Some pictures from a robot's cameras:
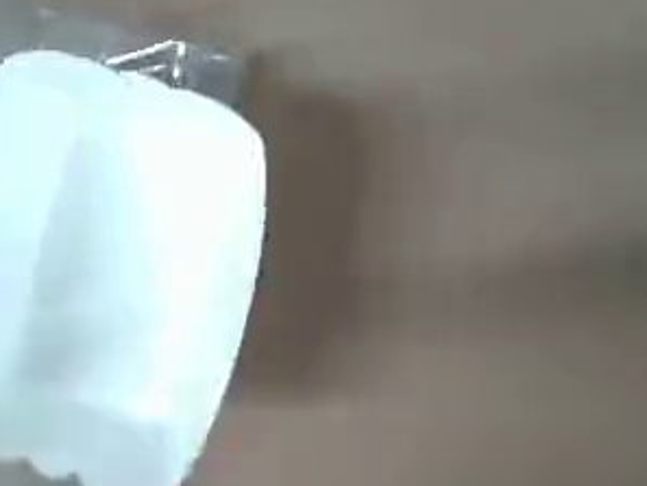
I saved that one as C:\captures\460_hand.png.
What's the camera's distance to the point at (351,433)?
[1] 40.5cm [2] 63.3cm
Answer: 1
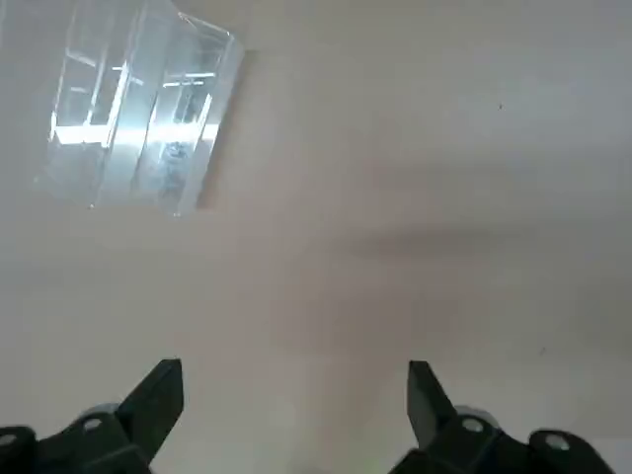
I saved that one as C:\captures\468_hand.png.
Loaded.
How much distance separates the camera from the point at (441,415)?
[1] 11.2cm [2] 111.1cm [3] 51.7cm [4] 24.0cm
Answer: 1
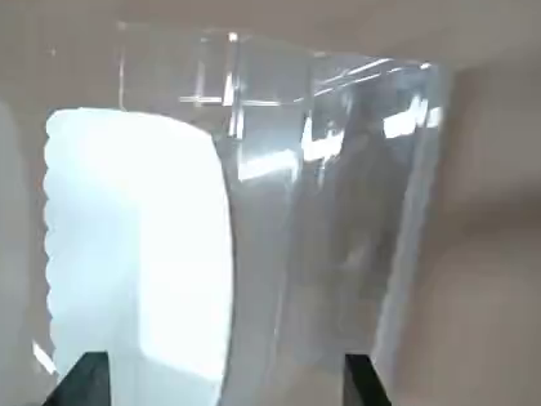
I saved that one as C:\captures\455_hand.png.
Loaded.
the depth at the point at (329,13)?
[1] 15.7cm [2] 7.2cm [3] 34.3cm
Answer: 3
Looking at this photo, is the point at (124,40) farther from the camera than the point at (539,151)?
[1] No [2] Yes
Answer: 2
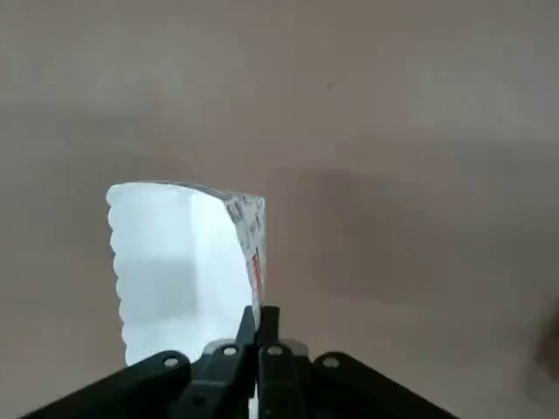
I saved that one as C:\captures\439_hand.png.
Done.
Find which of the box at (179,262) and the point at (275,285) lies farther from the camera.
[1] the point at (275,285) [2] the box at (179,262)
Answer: 1
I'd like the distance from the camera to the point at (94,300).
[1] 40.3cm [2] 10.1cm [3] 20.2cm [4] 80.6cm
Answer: 1
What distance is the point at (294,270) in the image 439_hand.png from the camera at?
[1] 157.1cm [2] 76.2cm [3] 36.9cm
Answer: 3
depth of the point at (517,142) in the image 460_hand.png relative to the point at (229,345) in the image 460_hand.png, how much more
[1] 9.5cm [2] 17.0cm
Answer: 1
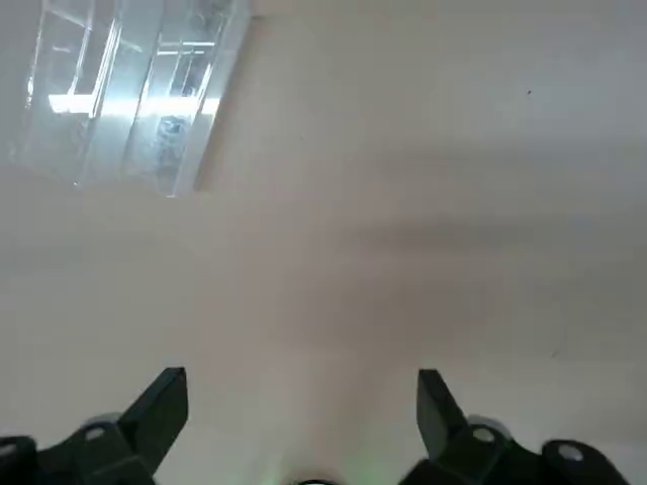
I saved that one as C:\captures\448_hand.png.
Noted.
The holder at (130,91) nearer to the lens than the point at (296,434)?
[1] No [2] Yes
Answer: 2
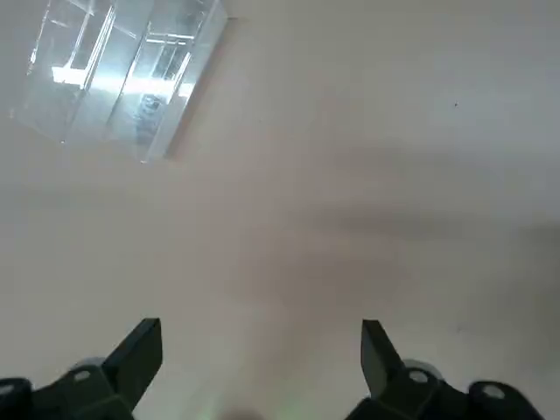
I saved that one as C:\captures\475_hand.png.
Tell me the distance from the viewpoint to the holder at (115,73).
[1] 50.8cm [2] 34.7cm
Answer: 1
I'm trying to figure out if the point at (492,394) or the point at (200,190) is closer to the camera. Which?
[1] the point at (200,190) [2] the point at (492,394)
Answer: 2
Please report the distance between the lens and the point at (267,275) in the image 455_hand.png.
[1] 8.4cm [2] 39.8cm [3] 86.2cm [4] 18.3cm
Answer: 2
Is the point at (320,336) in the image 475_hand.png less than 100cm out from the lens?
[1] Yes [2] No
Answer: 1
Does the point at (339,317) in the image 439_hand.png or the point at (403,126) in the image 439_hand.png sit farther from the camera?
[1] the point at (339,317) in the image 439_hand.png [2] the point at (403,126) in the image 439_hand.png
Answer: 1
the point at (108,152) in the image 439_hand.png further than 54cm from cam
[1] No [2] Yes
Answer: 1
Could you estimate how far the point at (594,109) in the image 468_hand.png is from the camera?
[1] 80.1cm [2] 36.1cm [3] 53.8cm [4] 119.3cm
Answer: 3
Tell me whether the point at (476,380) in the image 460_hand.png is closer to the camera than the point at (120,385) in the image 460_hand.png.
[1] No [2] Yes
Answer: 1
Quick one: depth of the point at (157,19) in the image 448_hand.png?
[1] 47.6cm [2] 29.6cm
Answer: 1
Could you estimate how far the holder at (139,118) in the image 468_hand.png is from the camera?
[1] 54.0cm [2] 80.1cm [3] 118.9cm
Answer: 1
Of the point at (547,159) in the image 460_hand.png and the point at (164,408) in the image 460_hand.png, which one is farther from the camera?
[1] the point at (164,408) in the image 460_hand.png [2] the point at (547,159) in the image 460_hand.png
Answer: 2
